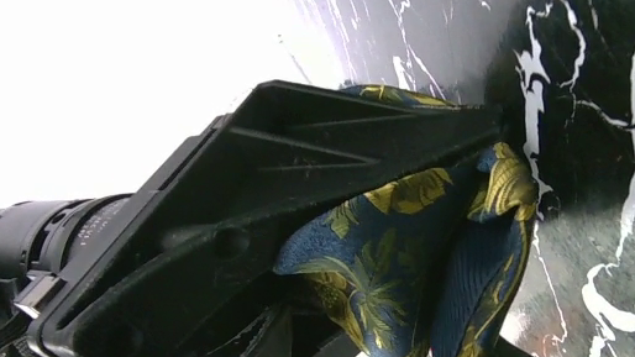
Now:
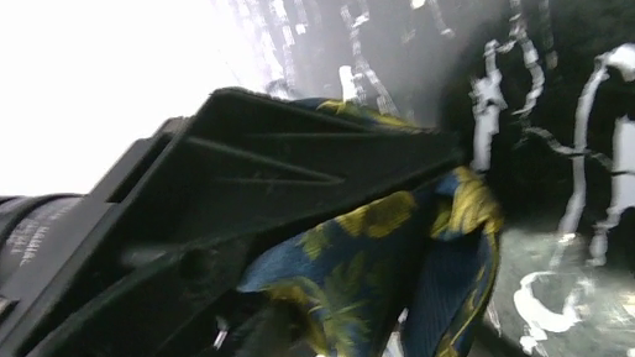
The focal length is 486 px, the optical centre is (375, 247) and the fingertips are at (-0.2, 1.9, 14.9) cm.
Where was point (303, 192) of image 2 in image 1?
[338, 174]
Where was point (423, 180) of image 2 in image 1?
[461, 157]
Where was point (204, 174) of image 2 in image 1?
[247, 165]
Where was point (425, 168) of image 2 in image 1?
[462, 144]
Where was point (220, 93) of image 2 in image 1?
[262, 86]
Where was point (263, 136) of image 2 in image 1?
[306, 125]
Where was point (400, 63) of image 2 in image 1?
[444, 46]
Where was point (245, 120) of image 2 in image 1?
[286, 110]
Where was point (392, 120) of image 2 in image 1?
[432, 100]
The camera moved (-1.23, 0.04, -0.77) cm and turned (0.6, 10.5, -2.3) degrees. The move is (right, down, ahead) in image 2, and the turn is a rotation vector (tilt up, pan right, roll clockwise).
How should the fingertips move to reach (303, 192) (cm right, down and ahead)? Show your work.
In image 1: (338, 174)
Lens distortion: small
With the camera's turn undone = (338, 174) rotated by (-0.6, -10.5, 2.3) degrees = (249, 174)
Shift in x = 249 - 303 = -54 px
Pixels from centre = 249 - 375 = -126 px
Depth = (focal length × move right - pixels from centre × move ahead) / shift = (486 × (-1.23) - (-126) × (-0.77)) / (-54) = (-597.78 - 97.02) / (-54) = -694.8 / (-54) = 12.9 cm
Right of the camera = (x - centre x) × depth / focal length = (303 - 375) × 12.9 / 486 = -1.9 cm
Down from the camera = (y - centre y) × depth / focal length = (192 - 247) × 12.9 / 486 = -1.5 cm
Offset = (right, down, depth) - fingertips = (-1.9, -1.5, 12.9) - (-0.2, 1.9, 14.9) = (-1.7, -3.4, -2.0) cm
If I closed now, would that point be between the fingertips? no
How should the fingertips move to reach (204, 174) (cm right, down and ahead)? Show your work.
In image 1: (247, 165)
Lens distortion: small
With the camera's turn undone = (247, 165) rotated by (-0.6, -10.5, 2.3) degrees = (150, 158)
Shift in x = 150 - 204 = -54 px
Pixels from centre = 150 - 375 = -225 px
Depth = (focal length × move right - pixels from centre × move ahead) / shift = (486 × (-1.23) - (-225) × (-0.77)) / (-54) = (-597.78 - 173.25) / (-54) = -771.03 / (-54) = 14.3 cm
Right of the camera = (x - centre x) × depth / focal length = (204 - 375) × 14.3 / 486 = -5.0 cm
Down from the camera = (y - centre y) × depth / focal length = (174 - 247) × 14.3 / 486 = -2.1 cm
Offset = (right, down, depth) - fingertips = (-5.0, -2.1, 14.3) - (-0.2, 1.9, 14.9) = (-4.8, -4.0, -0.6) cm
If I closed now, would that point be between the fingertips? no
